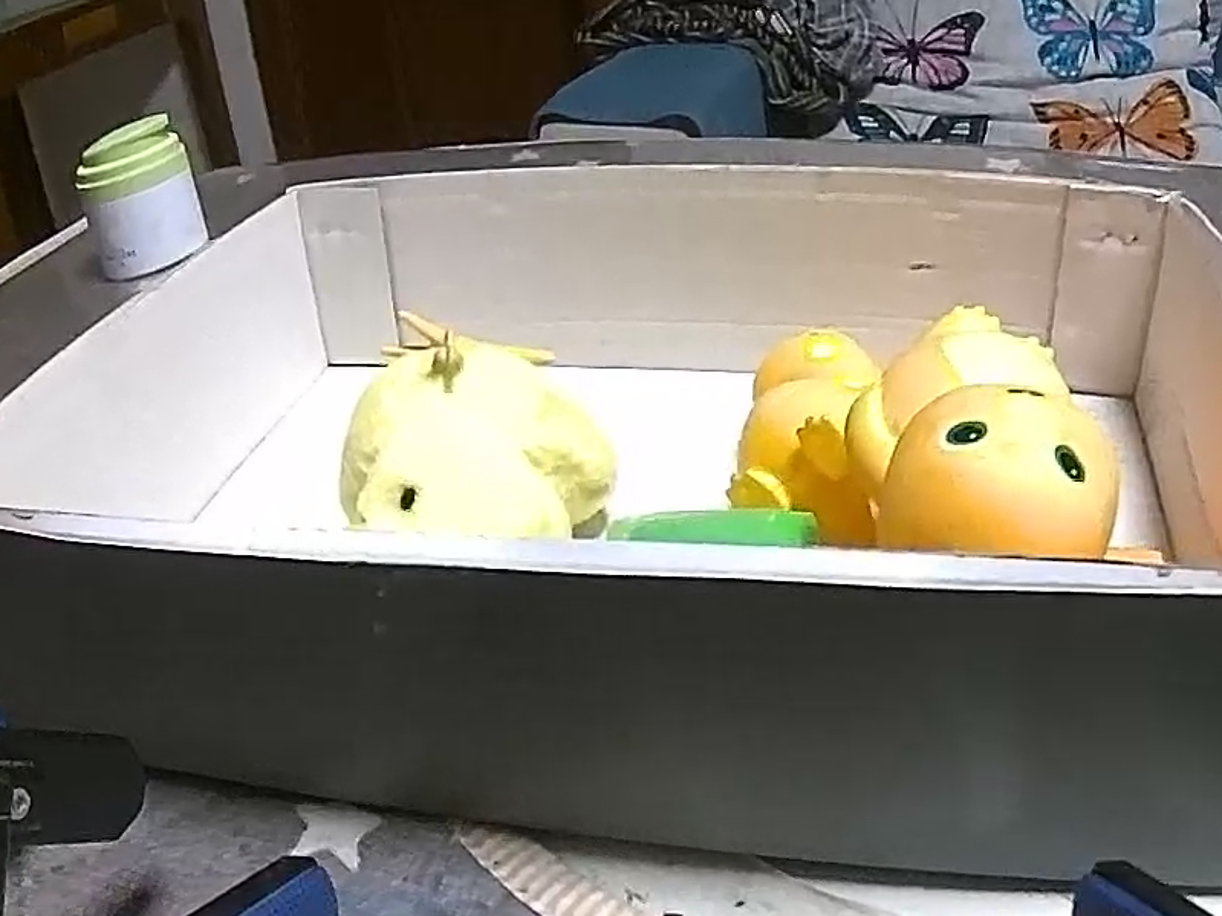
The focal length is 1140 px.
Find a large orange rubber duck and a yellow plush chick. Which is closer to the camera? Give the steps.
Large orange rubber duck: at (996, 470), depth ≈ 17.4 cm
Yellow plush chick: at (476, 454), depth ≈ 23.5 cm
Comparison: 17.4 < 23.5
Closer to the camera: large orange rubber duck
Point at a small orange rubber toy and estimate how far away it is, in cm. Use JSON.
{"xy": [805, 401], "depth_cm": 25.6}
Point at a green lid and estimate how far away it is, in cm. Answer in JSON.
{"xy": [133, 150], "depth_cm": 49.6}
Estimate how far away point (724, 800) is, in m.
0.194
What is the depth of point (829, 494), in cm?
24.9
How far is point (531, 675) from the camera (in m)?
0.182
